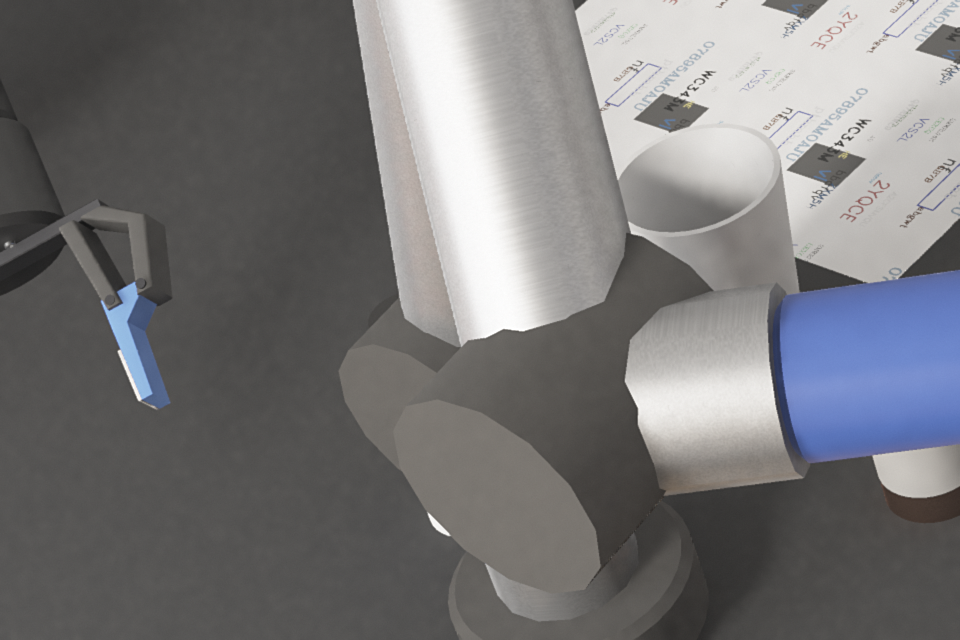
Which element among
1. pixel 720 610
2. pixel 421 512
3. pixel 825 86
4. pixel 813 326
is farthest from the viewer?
pixel 825 86

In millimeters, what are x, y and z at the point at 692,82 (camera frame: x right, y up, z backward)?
(106, 119, -1721)

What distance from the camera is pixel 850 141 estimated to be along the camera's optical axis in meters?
1.65

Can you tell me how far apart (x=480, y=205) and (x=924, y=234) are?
1.776ft

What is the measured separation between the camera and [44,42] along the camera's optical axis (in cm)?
192.9

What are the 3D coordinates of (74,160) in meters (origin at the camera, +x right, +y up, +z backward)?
(-0.216, 0.085, -1.828)

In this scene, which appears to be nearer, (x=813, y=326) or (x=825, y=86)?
(x=813, y=326)

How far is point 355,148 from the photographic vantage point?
5.780ft

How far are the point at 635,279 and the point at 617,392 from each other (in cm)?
4.1

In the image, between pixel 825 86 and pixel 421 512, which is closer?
pixel 421 512

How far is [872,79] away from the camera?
66.15 inches

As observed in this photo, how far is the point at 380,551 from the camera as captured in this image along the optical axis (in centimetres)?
151.7

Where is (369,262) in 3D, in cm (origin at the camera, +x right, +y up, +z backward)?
(-5.4, 2.8, -168.3)

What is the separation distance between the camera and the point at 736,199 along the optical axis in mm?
1532

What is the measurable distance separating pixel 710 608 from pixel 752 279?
149mm

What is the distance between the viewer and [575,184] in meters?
1.08

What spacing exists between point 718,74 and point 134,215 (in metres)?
0.39

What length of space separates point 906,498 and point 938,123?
0.27m

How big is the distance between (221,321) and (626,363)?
0.64 m

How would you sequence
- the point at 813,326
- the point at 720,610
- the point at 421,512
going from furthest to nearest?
the point at 421,512
the point at 720,610
the point at 813,326

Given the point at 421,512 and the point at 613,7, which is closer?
the point at 421,512

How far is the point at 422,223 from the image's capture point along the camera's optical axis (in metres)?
1.26

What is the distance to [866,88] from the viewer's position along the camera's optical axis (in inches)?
65.98
